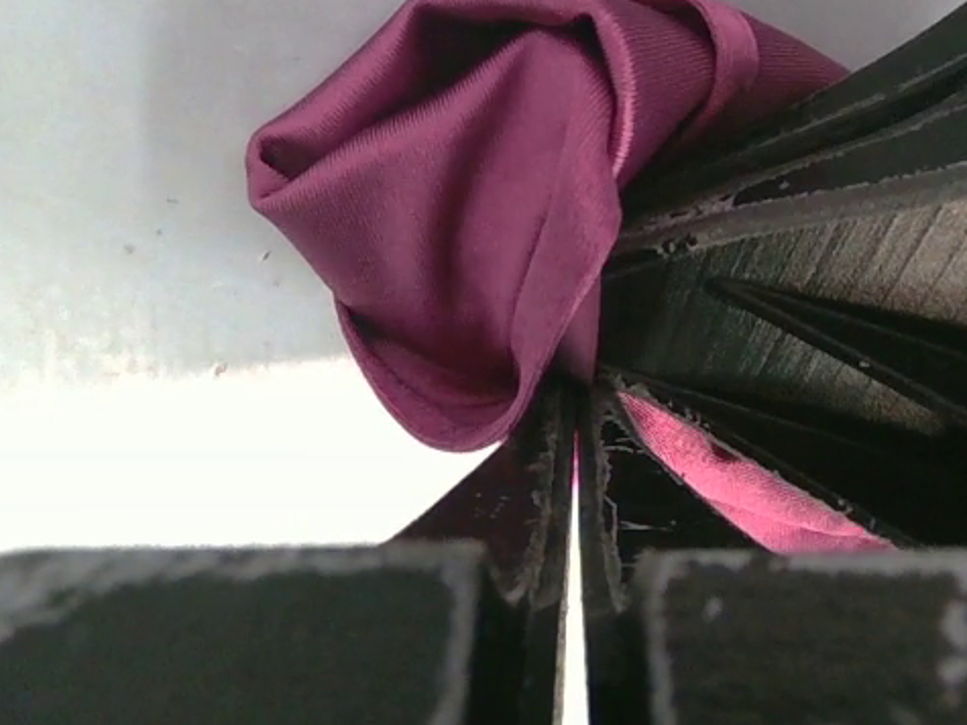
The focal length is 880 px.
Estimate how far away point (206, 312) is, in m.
0.129
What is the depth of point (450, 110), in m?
0.118
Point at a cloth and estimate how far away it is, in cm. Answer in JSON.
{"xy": [438, 172], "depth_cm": 12.0}
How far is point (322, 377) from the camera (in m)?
0.143
